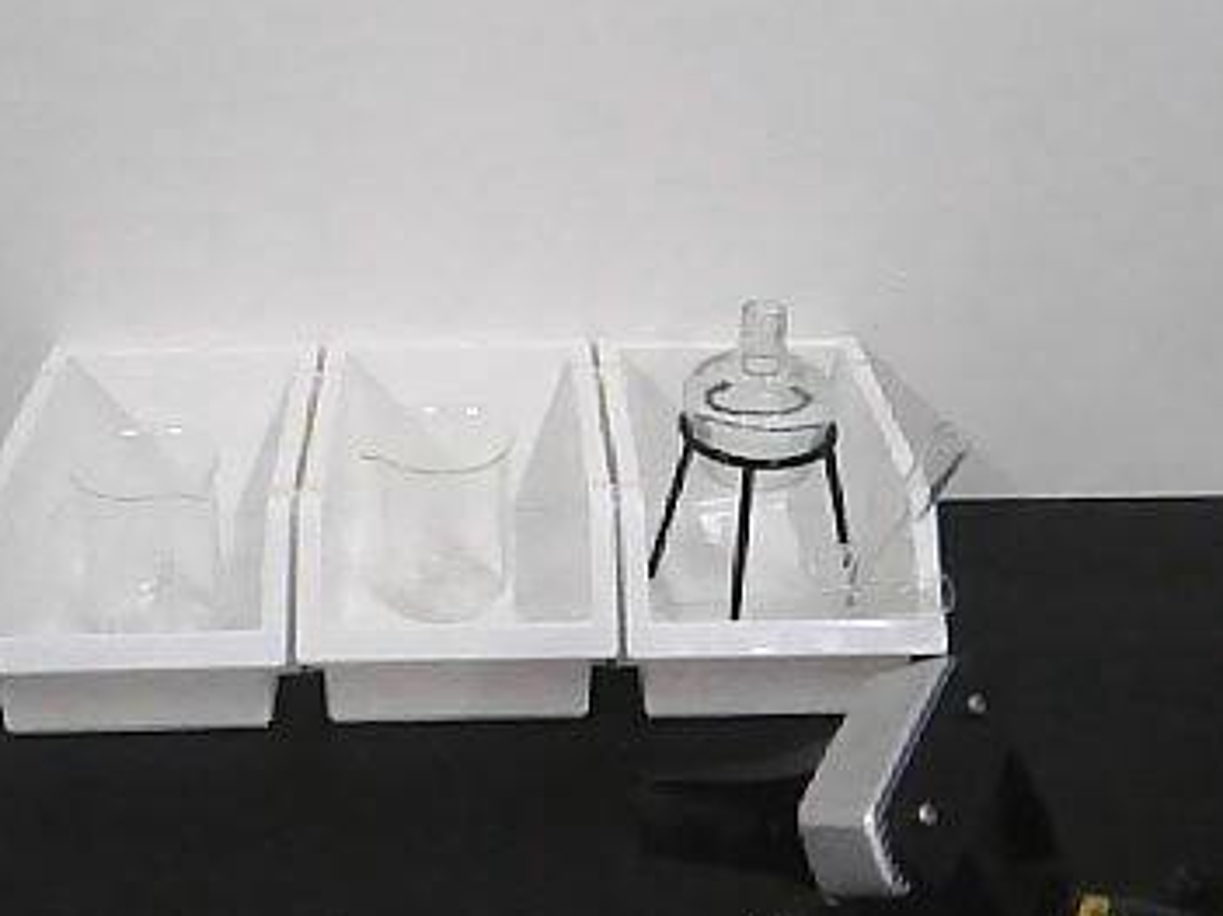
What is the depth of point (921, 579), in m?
0.83
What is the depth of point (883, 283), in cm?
99.4
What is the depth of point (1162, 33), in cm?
95.0
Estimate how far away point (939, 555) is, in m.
0.83
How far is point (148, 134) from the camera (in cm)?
94.0
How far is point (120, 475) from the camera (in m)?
1.00
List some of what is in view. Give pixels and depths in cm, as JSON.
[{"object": "small glass tube", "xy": [921, 503], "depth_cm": 83.7}, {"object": "black wire tripod stand", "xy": [743, 499], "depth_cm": 101.8}, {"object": "round glass flask", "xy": [764, 398], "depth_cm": 89.4}]
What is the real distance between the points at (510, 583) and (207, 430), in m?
0.20
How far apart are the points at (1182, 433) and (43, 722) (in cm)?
68.6
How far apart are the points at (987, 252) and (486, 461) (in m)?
0.32
